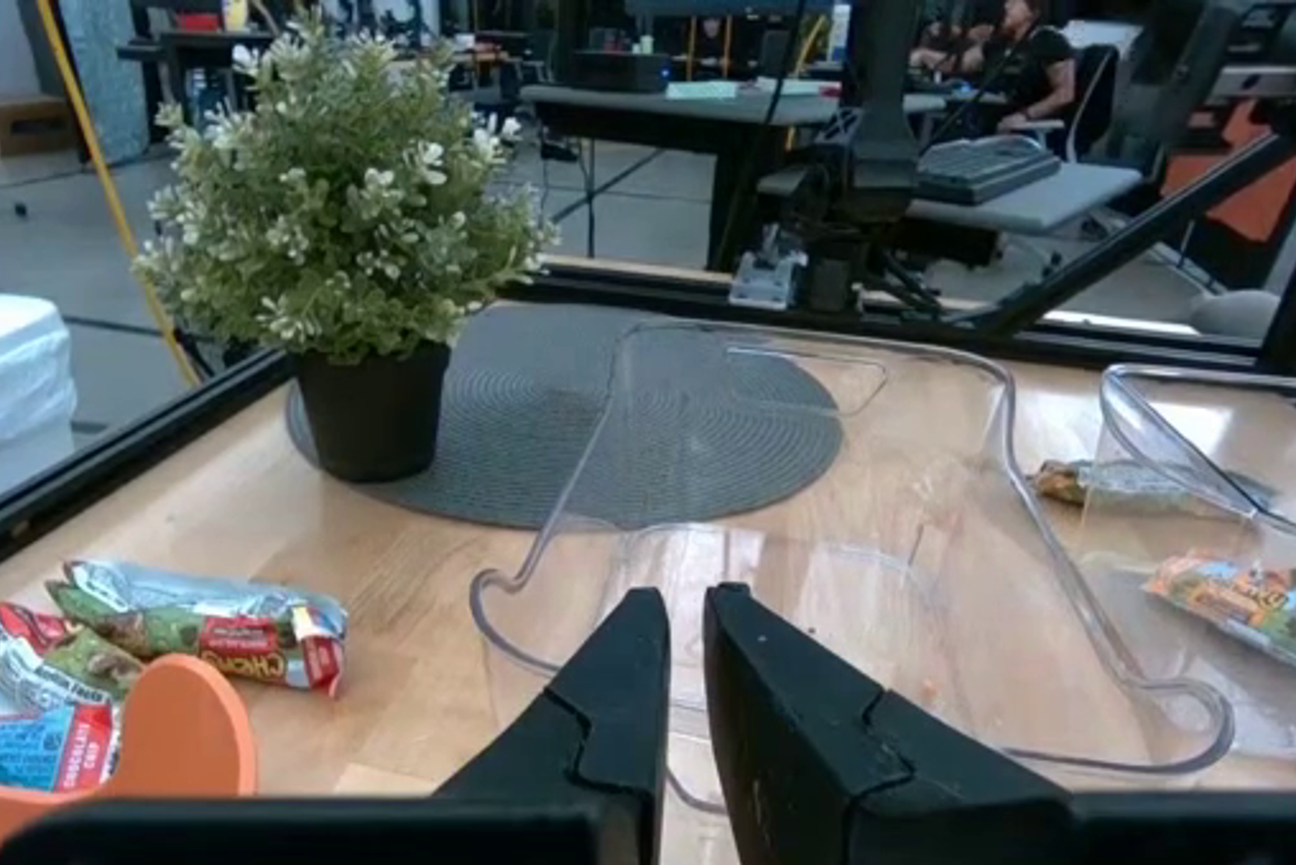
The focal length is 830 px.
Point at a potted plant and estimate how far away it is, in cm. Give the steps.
Pixel: (348, 238)
Edges: (240, 343), (470, 119)
Size in the image = √((470 − 240)² + (343 − 119)²) = 321 px
Real size ≈ 14.6 cm
Depth = focal length × real size ÷ size in the image = 830 × 14.6 ÷ 321 = 37.8 cm
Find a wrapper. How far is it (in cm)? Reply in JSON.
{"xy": [264, 628], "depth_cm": 31.3}
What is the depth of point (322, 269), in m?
0.356
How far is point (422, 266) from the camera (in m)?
0.372
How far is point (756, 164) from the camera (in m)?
1.180
